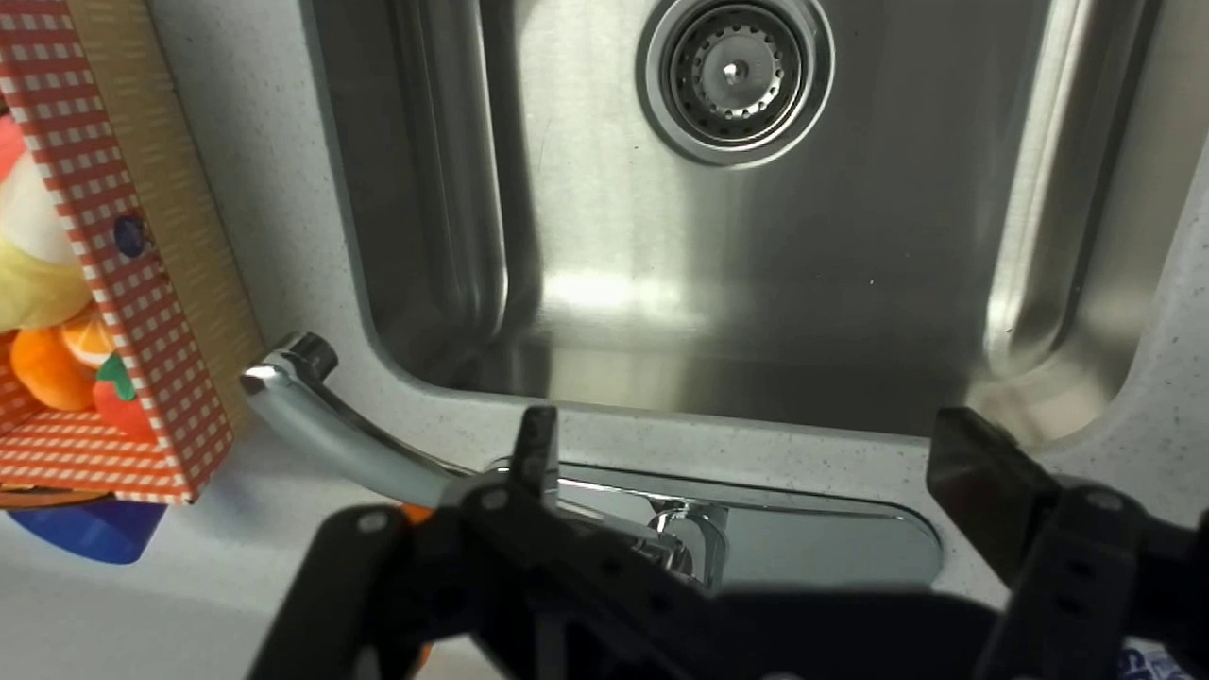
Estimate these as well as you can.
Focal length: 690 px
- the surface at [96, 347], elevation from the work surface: 5.7 centimetres
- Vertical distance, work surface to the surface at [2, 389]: 5.9 centimetres
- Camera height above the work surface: 31.1 centimetres
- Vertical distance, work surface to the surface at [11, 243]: 8.9 centimetres
